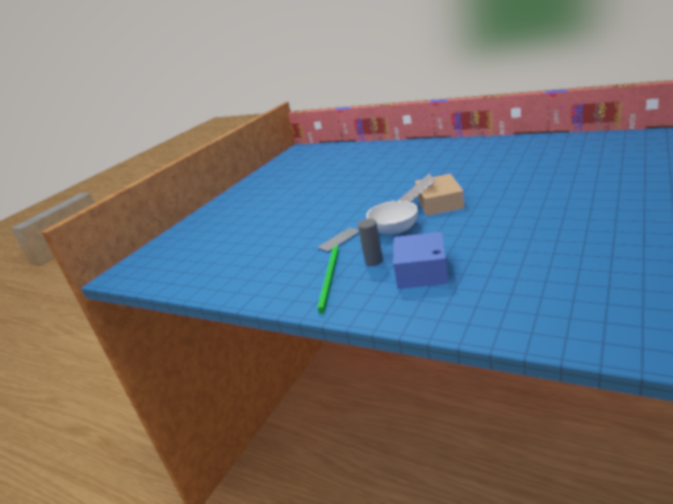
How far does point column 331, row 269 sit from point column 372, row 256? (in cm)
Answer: 8
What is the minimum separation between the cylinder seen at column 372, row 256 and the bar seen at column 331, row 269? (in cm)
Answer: 6
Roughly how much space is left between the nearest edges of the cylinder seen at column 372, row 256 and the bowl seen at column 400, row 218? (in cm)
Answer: 7
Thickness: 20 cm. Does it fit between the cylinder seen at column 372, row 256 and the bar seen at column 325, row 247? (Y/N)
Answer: N
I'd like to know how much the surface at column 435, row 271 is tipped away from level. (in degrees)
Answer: 90
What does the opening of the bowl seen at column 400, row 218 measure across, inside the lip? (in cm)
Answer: 10
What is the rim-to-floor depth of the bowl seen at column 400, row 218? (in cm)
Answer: 4
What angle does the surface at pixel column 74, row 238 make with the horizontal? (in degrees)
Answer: 90
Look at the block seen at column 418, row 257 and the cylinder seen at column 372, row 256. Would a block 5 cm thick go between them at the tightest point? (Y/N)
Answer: N
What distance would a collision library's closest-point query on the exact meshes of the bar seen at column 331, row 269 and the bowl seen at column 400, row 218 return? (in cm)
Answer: 8
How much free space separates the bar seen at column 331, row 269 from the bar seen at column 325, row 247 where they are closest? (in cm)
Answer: 1
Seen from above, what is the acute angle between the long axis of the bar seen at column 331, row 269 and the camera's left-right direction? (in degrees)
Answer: 83
